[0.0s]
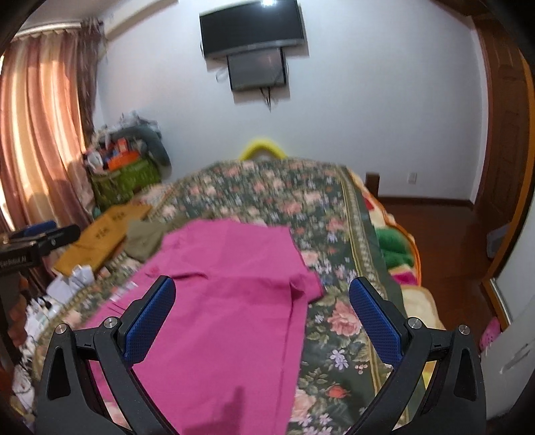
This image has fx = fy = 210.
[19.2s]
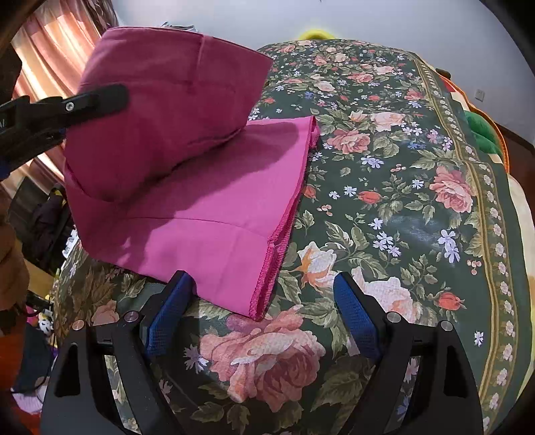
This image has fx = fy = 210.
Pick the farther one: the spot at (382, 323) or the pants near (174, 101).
pants near (174, 101)
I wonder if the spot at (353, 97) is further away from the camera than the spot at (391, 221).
yes
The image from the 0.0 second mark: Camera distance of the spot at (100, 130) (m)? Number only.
1.57
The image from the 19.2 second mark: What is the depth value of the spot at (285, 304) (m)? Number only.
0.11
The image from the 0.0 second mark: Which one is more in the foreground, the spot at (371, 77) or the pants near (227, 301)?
pants near (227, 301)
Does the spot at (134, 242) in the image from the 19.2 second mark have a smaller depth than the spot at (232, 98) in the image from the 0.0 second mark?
yes
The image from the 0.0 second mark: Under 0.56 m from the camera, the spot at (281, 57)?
no
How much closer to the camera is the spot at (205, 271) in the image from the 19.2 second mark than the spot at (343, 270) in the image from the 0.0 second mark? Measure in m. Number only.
0.22
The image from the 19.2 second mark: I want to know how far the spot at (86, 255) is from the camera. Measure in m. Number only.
0.16
